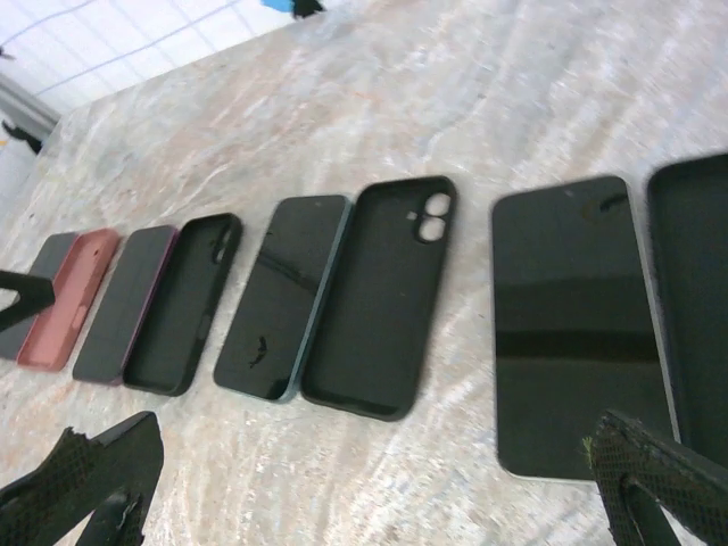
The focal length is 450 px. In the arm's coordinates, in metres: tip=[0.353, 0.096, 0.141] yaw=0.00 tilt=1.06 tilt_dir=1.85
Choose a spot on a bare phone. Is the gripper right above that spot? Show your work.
Bare phone: pixel (575, 324)
Where the gripper would land: (510, 487)
Gap right in the picture ≈ 0.042 m
Gap up in the picture ≈ 0.065 m
Picture right, in the arm's axes = (cos(yaw), sin(yaw)) = (cos(0.00), sin(0.00)) = (1.000, 0.000)
Picture up, in the arm's axes = (-sin(yaw), cos(yaw)) = (0.000, 1.000)
Move = gap right · picture right + gap up · picture up = 0.042 · (1.000, 0.000) + 0.065 · (0.000, 1.000) = (0.042, 0.065) m
Goal = tip + move = (0.353, 0.096) + (0.042, 0.065) = (0.395, 0.161) m
Length of the move = √(0.042² + 0.065²) = 0.077 m
Lined up (within 0.02 m)? 0.077 ≥ 0.02, so no
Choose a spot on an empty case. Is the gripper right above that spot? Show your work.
Empty case: pixel (381, 296)
Where the gripper would land: (510, 487)
Gap right in the picture ≈ -0.059 m
Gap up in the picture ≈ 0.108 m
Picture right, in the arm's axes = (cos(yaw), sin(yaw)) = (cos(0.00), sin(0.00)) = (1.000, 0.000)
Picture up, in the arm's axes = (-sin(yaw), cos(yaw)) = (0.000, 1.000)
Move = gap right · picture right + gap up · picture up = -0.059 · (1.000, 0.000) + 0.108 · (0.000, 1.000) = (-0.059, 0.108) m
Goal = tip + move = (0.353, 0.096) + (-0.059, 0.108) = (0.294, 0.204) m
Length of the move = √((-0.059)² + 0.108²) = 0.123 m
Lined up (within 0.02 m)? 0.123 ≥ 0.02, so no
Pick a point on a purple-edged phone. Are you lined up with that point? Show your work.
Purple-edged phone: pixel (125, 302)
Where the gripper would land: (510, 487)
Gap right in the picture ≈ -0.303 m
Gap up in the picture ≈ 0.158 m
Picture right, in the arm's axes = (cos(yaw), sin(yaw)) = (cos(0.00), sin(0.00)) = (1.000, 0.000)
Picture up, in the arm's axes = (-sin(yaw), cos(yaw)) = (0.000, 1.000)
Move = gap right · picture right + gap up · picture up = -0.303 · (1.000, 0.000) + 0.158 · (0.000, 1.000) = (-0.303, 0.158) m
Goal = tip + move = (0.353, 0.096) + (-0.303, 0.158) = (0.050, 0.254) m
Length of the move = √((-0.303)² + 0.158²) = 0.342 m
Lined up (within 0.02 m)? 0.342 ≥ 0.02, so no
